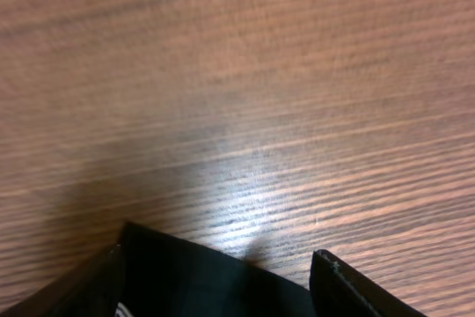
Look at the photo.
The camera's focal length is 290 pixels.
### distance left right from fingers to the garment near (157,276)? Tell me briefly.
Roughly 0.027 m to the left for the garment.

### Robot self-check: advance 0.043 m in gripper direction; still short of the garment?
no

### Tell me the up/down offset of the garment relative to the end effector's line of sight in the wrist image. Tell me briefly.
About 0.030 m down.

